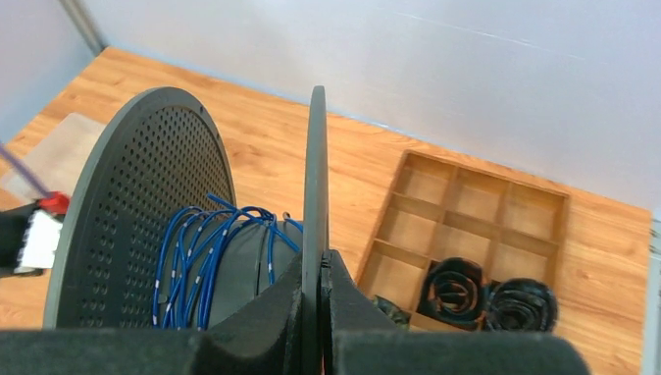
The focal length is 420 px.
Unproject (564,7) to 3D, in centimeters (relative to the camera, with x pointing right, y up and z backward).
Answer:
(27.0, 20.7, -48.6)

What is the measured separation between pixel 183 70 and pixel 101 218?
2.774 feet

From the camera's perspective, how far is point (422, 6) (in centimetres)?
56.2

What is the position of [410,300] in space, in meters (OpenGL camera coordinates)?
(0.115, -0.162, -0.597)

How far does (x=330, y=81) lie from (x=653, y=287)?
0.60 metres

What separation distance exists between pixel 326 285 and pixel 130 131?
0.08 metres

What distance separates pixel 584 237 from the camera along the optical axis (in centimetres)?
64.0

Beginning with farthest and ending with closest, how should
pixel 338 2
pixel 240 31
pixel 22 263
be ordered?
pixel 240 31 → pixel 338 2 → pixel 22 263

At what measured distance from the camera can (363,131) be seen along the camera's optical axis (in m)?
0.78

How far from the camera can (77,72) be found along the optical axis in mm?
940

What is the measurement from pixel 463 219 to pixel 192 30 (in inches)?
23.39

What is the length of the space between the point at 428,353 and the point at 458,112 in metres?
0.68

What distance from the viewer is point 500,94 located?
2.012ft

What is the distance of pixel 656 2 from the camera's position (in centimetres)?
44.2

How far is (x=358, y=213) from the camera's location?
684mm

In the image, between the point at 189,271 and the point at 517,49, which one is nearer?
the point at 189,271

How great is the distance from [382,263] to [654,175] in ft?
1.37

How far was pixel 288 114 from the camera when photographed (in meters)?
0.81

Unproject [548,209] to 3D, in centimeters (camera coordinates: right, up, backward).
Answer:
(34.6, -3.5, -65.9)

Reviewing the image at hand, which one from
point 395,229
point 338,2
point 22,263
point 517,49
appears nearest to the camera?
point 22,263

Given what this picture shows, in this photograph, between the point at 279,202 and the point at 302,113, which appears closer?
the point at 279,202

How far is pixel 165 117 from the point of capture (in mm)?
155
